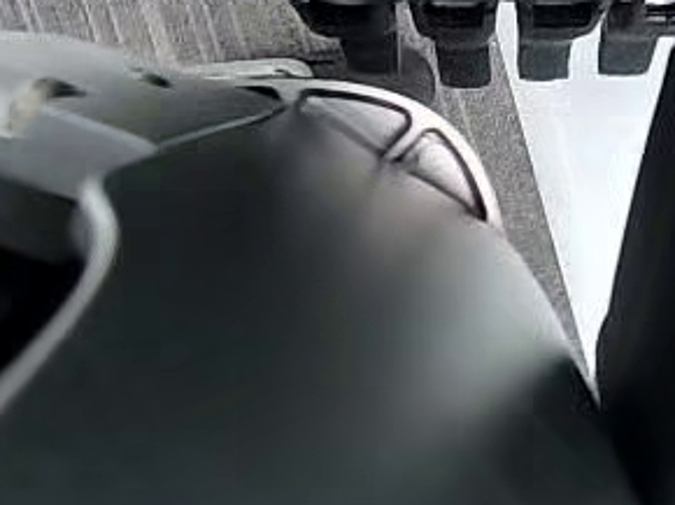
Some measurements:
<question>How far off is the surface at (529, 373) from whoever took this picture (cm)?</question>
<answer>8.5 centimetres</answer>
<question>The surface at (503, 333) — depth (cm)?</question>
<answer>9.0 centimetres</answer>
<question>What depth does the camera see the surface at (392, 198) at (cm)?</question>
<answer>12.0 centimetres</answer>
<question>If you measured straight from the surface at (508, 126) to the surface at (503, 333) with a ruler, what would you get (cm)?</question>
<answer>55.2 centimetres</answer>
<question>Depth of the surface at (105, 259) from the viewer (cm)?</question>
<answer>8.7 centimetres</answer>
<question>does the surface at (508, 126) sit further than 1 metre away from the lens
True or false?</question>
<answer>False</answer>
